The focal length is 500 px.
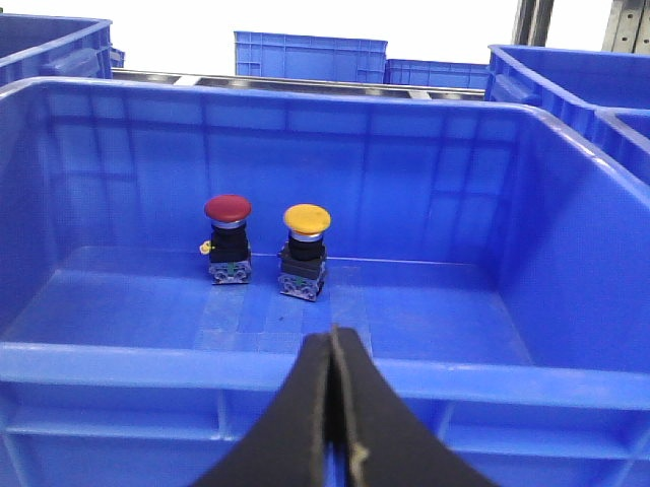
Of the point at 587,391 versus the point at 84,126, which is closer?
the point at 587,391

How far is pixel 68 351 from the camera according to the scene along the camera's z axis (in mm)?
147

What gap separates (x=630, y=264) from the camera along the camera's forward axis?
0.277m

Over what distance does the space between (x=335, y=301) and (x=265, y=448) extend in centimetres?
35.5

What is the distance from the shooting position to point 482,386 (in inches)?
5.72

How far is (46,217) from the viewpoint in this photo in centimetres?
41.9

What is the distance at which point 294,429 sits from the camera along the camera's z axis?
0.247ft

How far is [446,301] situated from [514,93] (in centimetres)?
26.8

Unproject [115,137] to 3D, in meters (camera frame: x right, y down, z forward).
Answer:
(-0.179, -0.080, 0.419)

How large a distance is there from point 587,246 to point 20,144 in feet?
1.334

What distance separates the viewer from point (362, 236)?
0.466m

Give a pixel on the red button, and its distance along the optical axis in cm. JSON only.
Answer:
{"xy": [229, 210], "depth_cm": 40.5}

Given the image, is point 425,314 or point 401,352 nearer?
point 401,352

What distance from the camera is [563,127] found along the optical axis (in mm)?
370

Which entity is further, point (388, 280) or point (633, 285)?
point (388, 280)

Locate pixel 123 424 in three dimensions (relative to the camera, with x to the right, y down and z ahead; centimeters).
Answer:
(-6.4, 6.0, 15.6)

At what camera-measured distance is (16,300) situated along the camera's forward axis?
381mm

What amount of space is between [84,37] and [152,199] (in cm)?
27.4
